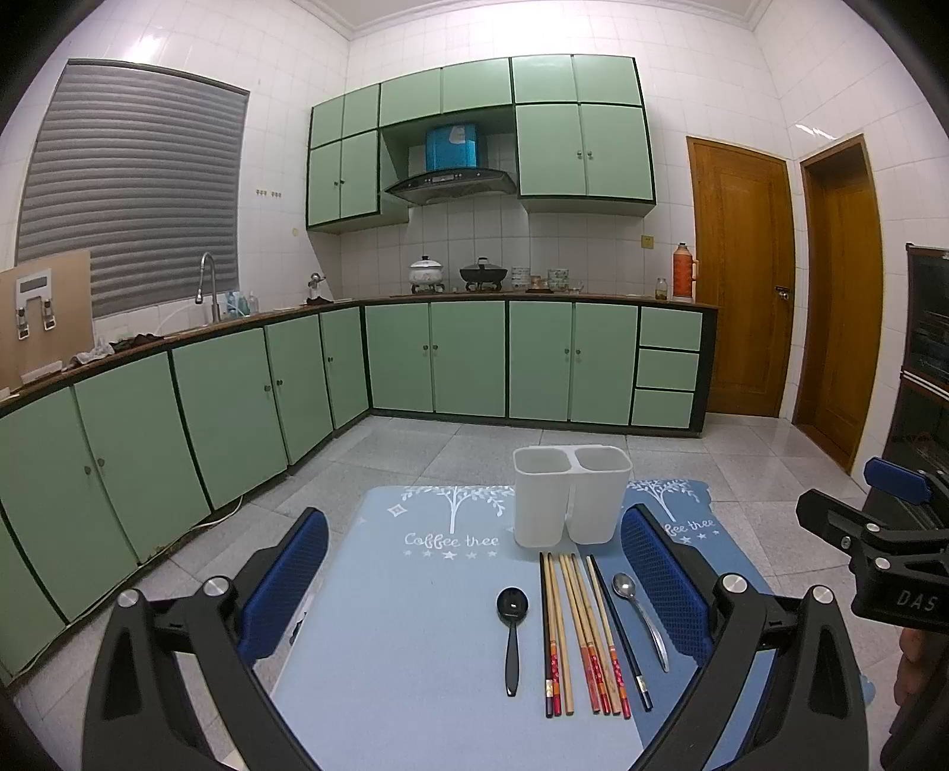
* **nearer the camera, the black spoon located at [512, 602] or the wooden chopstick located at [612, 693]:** The wooden chopstick.
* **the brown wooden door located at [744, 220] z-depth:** 1797 mm.
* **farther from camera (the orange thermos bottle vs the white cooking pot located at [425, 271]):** The white cooking pot.
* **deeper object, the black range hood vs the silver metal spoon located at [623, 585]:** The black range hood.
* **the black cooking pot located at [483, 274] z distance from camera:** 2144 mm.
